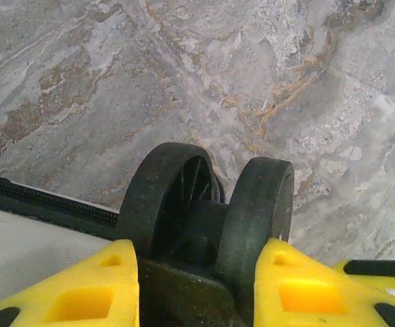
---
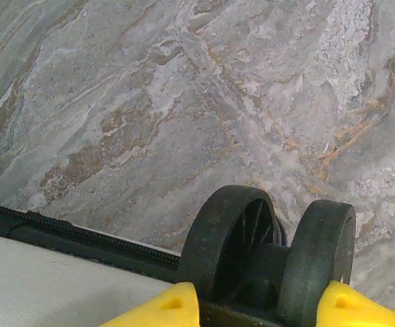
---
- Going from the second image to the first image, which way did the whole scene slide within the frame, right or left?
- Left.
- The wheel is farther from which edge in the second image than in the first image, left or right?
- Left.
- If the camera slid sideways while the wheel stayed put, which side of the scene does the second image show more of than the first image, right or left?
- Left.
